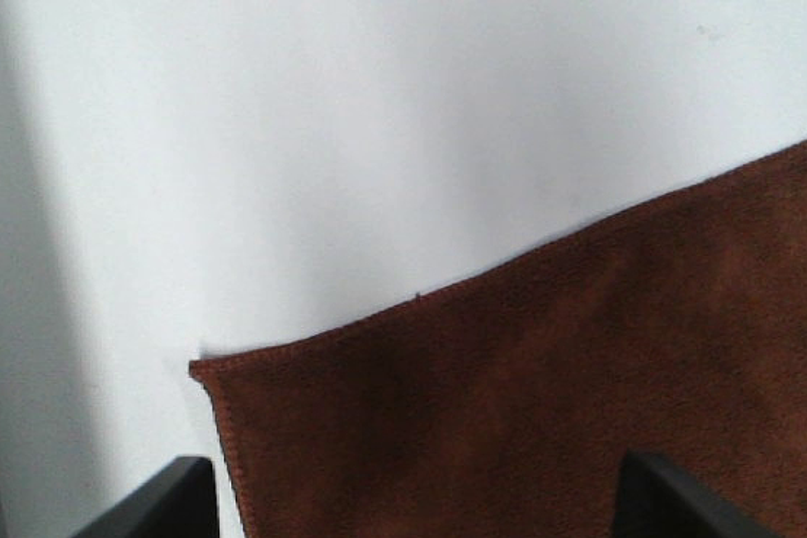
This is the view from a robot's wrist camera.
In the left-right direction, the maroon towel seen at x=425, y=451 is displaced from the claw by 0.5 centimetres right.
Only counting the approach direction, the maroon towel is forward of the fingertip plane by 9.3 centimetres.
